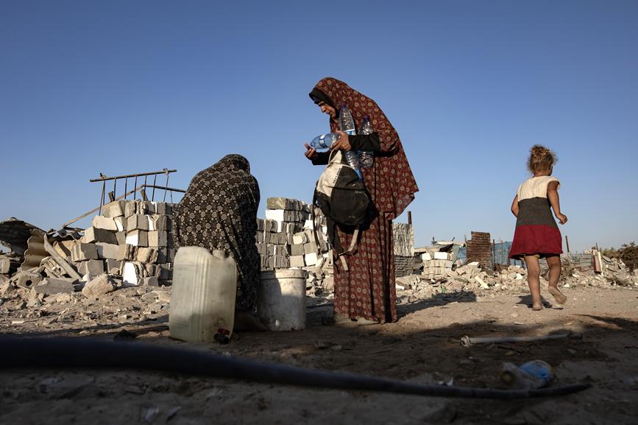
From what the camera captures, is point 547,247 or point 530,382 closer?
point 530,382

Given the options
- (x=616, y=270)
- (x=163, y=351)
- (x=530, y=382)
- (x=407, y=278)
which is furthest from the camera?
(x=616, y=270)

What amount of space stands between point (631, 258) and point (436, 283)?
718 inches

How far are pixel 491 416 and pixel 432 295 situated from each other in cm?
764

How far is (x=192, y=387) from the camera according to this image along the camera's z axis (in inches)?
92.9

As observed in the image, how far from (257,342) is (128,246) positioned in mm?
9002

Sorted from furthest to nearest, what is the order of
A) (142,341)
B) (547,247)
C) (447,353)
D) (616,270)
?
(616,270) > (547,247) > (142,341) > (447,353)

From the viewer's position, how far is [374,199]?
4898 mm

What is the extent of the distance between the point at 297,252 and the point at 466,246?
10410 millimetres

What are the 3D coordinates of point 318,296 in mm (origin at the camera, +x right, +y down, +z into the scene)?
(-16, 1786, 10089)

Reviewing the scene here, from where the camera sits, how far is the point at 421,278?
15704mm

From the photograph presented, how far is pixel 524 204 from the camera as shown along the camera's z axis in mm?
5330

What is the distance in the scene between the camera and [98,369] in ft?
7.20

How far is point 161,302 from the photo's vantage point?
24.9 feet

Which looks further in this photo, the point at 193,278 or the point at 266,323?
the point at 266,323

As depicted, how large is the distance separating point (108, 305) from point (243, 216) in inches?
160

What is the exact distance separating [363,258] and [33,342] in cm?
336

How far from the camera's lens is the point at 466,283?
42.0 feet

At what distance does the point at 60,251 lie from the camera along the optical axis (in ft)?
37.1

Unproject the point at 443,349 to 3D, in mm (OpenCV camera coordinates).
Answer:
(884, 973, 3368)

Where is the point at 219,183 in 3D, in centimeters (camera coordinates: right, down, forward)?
(-90, -27, 429)

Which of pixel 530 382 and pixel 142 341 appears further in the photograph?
pixel 142 341

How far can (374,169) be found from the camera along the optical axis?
4.94 m
